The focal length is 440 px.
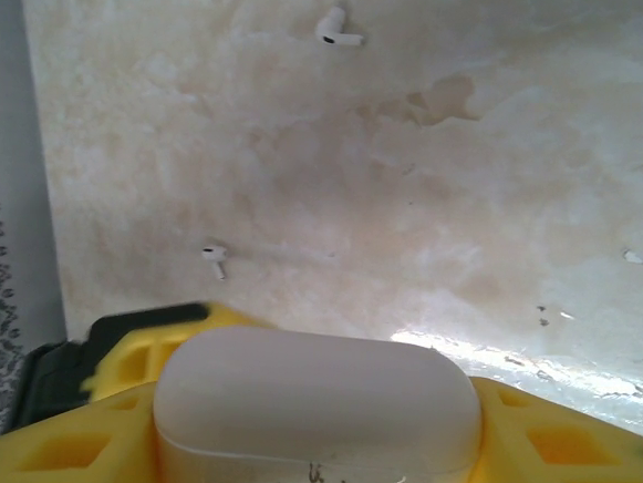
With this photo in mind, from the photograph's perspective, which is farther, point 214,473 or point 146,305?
point 146,305

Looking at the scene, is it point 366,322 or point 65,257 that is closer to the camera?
point 366,322

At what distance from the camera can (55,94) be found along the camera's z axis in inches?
19.73

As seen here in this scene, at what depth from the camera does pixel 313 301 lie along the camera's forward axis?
33.5 centimetres

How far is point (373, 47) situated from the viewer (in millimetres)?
272

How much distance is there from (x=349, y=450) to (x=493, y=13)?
9.49 inches

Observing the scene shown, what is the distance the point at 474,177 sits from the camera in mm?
252

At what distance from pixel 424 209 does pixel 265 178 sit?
0.132m

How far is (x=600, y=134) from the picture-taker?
21.5 cm

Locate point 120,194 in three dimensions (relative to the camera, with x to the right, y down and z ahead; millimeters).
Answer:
(-215, -50, 459)

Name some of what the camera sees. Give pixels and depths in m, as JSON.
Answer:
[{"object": "rounded white plastic case", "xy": [313, 403], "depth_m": 0.069}]

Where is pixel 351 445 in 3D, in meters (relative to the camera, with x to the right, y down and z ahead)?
(0.005, 0.032, 0.069)

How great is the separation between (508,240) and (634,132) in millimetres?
78

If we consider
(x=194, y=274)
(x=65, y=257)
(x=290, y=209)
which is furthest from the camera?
(x=65, y=257)

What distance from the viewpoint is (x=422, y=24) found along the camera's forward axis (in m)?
0.254

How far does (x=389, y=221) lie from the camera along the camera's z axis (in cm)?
28.8

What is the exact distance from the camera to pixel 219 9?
1.106 feet

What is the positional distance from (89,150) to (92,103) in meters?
0.052
